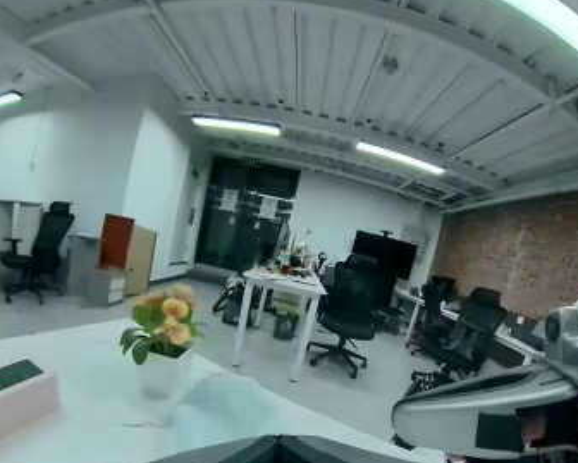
At what distance from the camera does the spot at pixel (296, 229) appear? (Unit: feet)
I'd say 15.8 ft.
Distance of the spot at pixel (312, 69) from the lens? (Unit: feet)
It's about 9.0 ft away.
Would you say the spot at pixel (210, 217) or the spot at pixel (121, 86) is farther from the camera?
The spot at pixel (210, 217), it's more distant.
Check whether the spot at pixel (105, 277) lies at a greater depth than the spot at pixel (277, 384). Yes or no?
Yes
Give me the range from the camera to the spot at pixel (190, 112). (Unit: feet)
About 12.1 ft from the camera.
Measure the spot at pixel (312, 69) to the spot at pixel (277, 384), straight line. (Unit: feet)
Straight line: 10.1 ft.
Give me the direct distance from the spot at pixel (190, 112) to the spot at pixel (121, 86). (Unit: feet)
That's roughly 3.3 ft.
